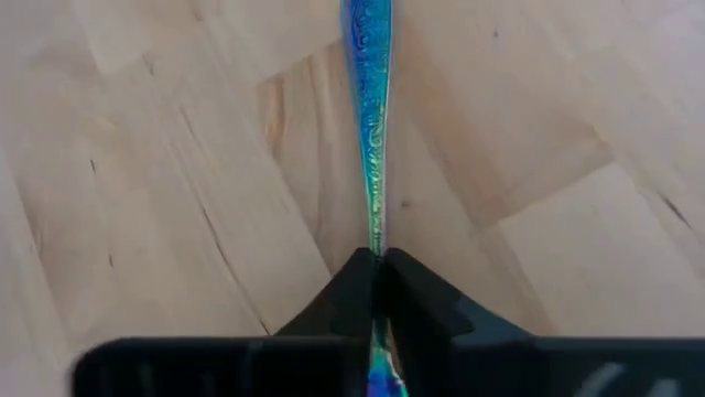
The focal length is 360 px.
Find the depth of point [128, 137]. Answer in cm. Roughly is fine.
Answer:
10 centimetres
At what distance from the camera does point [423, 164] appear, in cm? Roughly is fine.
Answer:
9 centimetres
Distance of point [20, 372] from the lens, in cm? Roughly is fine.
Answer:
10 centimetres
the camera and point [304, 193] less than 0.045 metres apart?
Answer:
no
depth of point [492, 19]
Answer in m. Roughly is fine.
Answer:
0.09 metres
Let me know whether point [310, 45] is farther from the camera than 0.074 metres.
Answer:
yes
